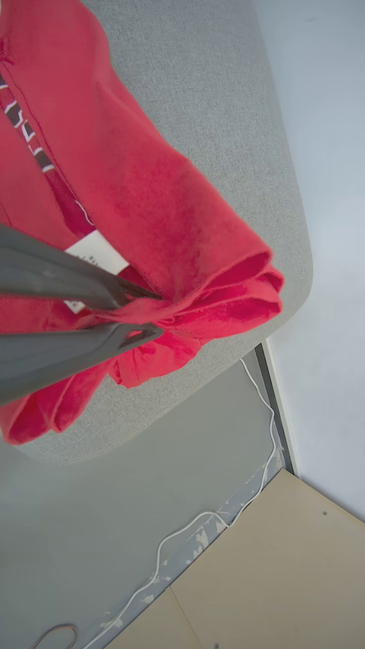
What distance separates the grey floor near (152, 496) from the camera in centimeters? 64 cm.
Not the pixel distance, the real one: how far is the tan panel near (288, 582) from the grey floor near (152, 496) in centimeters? 43 cm.
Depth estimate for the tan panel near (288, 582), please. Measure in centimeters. 63 cm.
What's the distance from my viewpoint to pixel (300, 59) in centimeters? 39 cm.
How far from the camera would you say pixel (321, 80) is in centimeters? 38 cm.
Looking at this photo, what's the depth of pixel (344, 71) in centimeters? 36 cm.
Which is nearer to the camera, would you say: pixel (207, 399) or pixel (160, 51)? Pixel (160, 51).
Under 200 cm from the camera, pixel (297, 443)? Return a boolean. True
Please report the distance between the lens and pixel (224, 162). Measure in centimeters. 29 cm.
